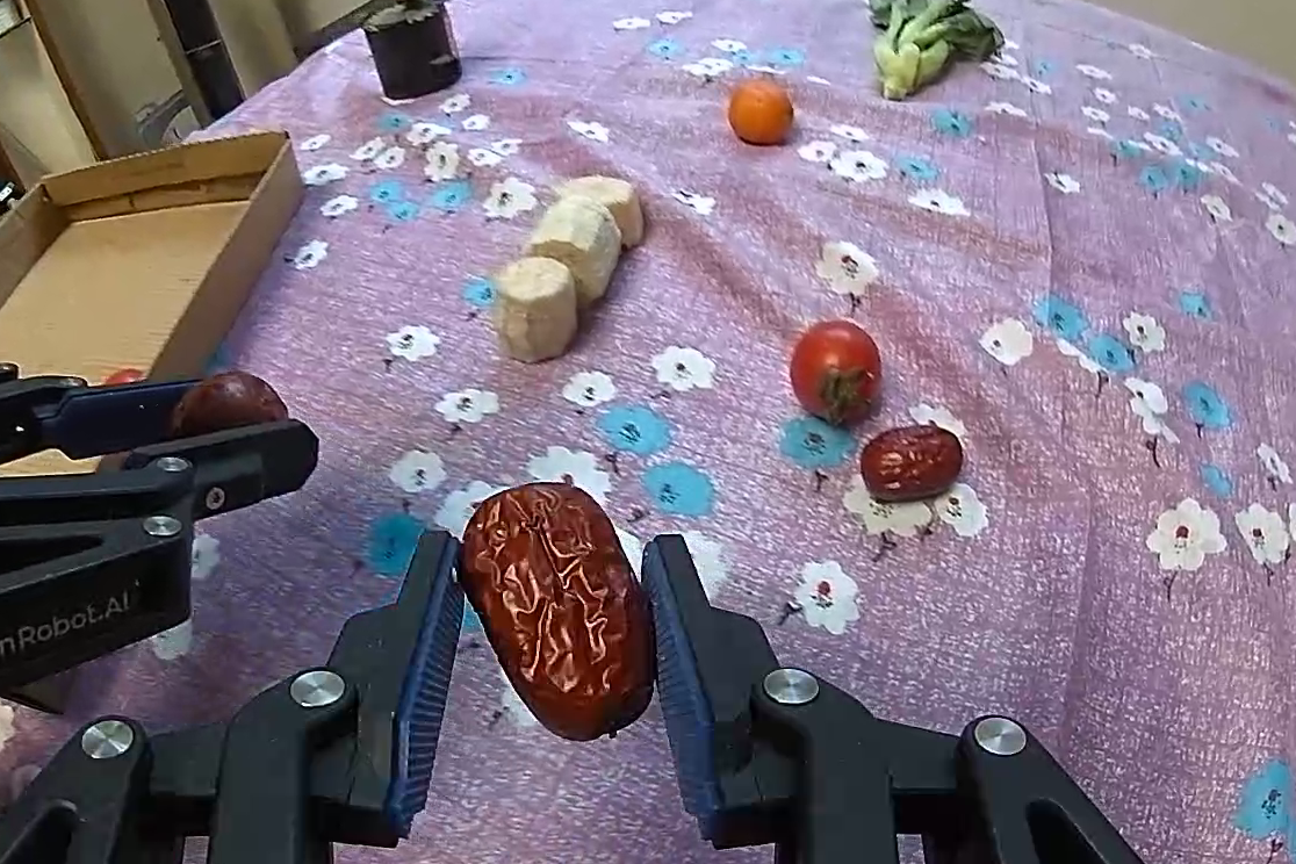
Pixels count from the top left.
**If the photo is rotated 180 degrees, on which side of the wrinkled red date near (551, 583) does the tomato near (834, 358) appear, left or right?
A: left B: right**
A

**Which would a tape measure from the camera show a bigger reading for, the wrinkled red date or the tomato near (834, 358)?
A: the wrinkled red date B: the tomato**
B

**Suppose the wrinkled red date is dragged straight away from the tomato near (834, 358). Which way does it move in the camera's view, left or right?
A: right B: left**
B

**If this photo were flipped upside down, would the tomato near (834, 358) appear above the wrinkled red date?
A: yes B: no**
B

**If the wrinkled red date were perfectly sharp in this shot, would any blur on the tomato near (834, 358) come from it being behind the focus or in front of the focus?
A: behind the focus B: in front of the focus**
A

